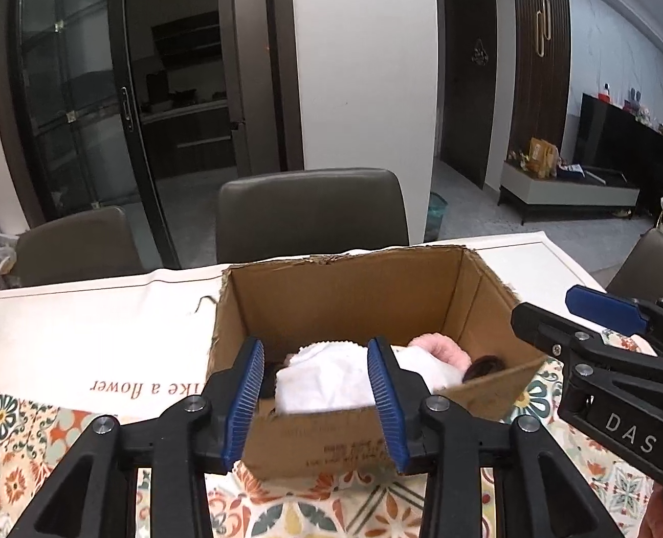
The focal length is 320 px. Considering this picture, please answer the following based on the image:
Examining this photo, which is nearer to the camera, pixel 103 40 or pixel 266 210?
pixel 266 210

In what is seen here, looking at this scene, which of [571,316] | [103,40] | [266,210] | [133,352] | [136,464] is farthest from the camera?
[103,40]

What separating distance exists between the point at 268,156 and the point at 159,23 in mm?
2548

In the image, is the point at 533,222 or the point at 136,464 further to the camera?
the point at 533,222

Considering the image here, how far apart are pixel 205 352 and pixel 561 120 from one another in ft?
10.06

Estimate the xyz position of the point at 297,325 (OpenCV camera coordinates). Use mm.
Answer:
(-35, 58, 317)

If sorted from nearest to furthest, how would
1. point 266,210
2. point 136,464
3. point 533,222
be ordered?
point 136,464 → point 266,210 → point 533,222

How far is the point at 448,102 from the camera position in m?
2.91

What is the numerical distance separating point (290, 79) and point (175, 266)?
44.63 inches

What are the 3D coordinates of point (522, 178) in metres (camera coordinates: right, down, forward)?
(1.442, -0.673, 1.977)

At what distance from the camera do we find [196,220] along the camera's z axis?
7.330ft

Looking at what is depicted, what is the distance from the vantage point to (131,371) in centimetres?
34.3

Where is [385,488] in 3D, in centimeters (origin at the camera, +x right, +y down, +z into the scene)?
(5.4, 20.6, 24.1)

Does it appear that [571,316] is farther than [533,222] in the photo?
No

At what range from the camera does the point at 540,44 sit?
1.52 metres

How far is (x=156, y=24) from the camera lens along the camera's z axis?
6.877ft

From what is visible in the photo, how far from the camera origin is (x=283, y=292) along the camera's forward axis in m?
0.29

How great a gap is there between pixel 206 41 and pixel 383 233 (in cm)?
316.1

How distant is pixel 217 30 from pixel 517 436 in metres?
3.54

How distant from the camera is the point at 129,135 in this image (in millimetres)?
1106

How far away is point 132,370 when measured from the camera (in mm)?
345

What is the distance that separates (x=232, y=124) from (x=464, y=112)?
240.0cm

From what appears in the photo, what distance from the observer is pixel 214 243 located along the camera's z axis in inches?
77.09
